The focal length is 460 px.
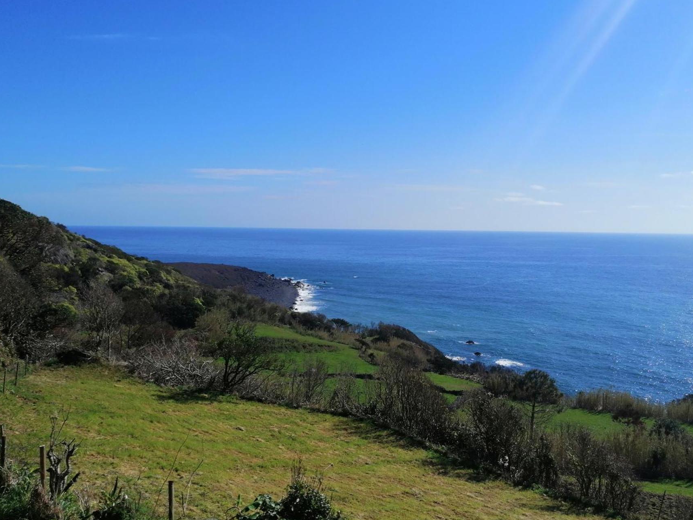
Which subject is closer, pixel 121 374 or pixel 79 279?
pixel 121 374

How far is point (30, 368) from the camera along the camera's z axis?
2295cm

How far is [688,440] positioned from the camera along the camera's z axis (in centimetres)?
2863

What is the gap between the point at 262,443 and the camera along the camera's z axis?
1930 cm

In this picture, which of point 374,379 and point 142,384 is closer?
point 142,384

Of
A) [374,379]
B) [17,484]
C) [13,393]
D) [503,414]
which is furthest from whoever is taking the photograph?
[374,379]

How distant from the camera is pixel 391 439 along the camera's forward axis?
78.4 ft

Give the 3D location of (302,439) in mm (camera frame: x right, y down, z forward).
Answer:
(-2004, 8187, 21007)

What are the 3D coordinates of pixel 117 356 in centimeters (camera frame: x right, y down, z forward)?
(-1360, 579, 2816)

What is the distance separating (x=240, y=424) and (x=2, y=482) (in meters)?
13.1

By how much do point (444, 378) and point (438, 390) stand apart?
20.0 m

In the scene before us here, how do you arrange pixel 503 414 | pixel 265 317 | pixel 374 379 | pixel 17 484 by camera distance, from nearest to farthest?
pixel 17 484
pixel 503 414
pixel 374 379
pixel 265 317

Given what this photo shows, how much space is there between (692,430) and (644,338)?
41.0 metres

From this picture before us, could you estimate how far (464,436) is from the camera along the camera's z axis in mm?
23377

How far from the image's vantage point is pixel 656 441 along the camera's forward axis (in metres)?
28.1

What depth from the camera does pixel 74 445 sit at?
11372mm

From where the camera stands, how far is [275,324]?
6070 cm

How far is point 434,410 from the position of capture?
82.3ft

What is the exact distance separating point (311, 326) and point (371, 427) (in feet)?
134

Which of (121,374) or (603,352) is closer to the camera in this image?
(121,374)

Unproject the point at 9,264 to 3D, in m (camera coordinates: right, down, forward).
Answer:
(-23.27, 0.39, 33.36)

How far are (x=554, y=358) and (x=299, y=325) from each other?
34.7 metres

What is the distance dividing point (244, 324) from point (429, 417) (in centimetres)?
1565
